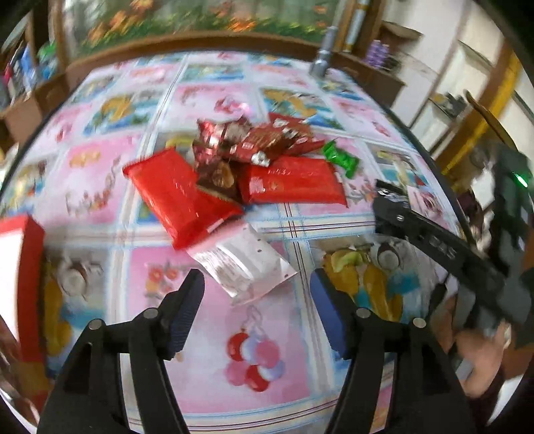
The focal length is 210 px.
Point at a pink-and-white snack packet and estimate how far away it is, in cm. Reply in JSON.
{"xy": [243, 264], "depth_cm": 13.9}
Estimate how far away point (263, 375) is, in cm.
10.7
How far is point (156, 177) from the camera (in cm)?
16.1
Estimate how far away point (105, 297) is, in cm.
11.7
